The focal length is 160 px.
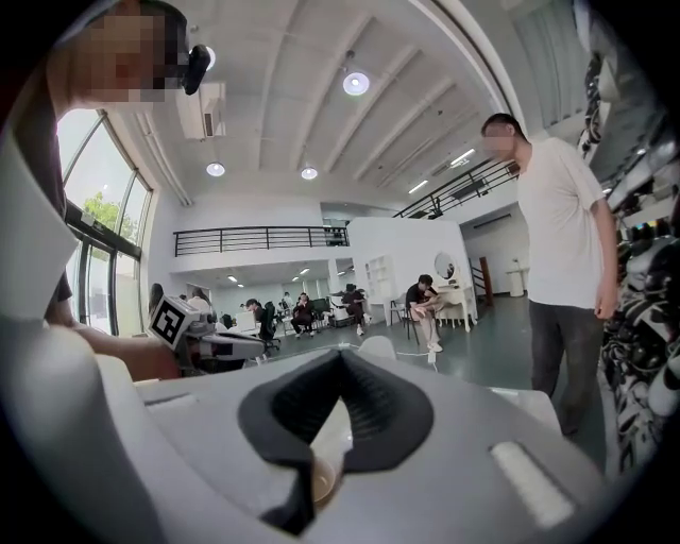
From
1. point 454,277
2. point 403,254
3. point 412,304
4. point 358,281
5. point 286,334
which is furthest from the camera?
point 358,281

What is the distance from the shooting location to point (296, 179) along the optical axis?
6.024m

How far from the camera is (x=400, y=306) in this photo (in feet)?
13.757

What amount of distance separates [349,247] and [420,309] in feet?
14.561

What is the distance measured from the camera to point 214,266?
14.190ft

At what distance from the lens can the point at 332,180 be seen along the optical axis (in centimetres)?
664.6

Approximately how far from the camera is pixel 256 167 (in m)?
5.198

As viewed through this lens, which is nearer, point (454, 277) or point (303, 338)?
point (454, 277)

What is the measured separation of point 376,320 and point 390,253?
2.013 meters

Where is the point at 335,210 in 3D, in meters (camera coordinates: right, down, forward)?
(-0.268, -2.777, 7.251)

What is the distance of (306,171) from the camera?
15.678 feet

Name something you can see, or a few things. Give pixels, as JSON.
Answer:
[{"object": "bowl", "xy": [318, 481]}]

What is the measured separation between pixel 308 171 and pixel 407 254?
409.7 centimetres

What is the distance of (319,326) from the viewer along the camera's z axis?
5033 millimetres

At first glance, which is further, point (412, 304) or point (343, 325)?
point (343, 325)

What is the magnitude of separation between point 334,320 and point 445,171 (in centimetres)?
824.2

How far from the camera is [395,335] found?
10.860 feet

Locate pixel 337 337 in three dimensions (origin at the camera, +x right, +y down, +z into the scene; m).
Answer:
(-0.092, 1.727, 3.925)
